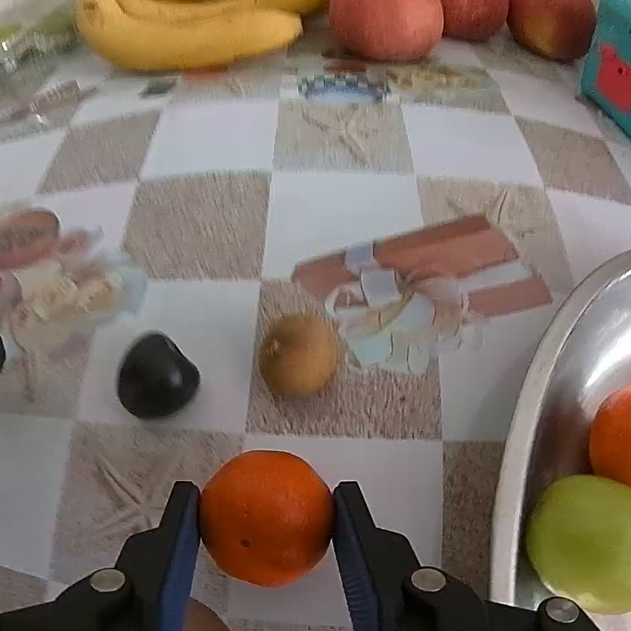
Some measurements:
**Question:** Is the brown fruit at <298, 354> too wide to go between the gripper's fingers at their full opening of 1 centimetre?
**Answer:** Yes.

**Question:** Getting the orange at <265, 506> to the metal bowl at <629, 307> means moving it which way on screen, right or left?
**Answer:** Right.

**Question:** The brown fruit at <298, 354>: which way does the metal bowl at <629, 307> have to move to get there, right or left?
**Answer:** Left.

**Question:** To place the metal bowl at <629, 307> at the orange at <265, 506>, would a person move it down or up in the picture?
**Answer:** Down.

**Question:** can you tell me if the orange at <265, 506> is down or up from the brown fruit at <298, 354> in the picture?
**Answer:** Down.

